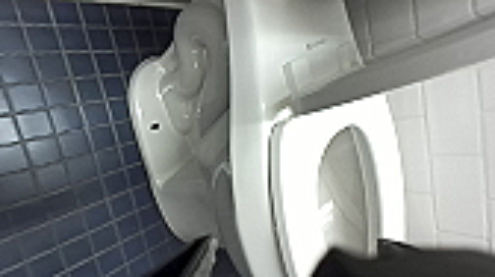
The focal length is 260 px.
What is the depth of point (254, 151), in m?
0.295
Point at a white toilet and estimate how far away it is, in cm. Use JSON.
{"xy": [275, 178], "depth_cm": 29.5}
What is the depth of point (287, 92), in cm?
31.6
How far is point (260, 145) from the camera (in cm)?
29.3
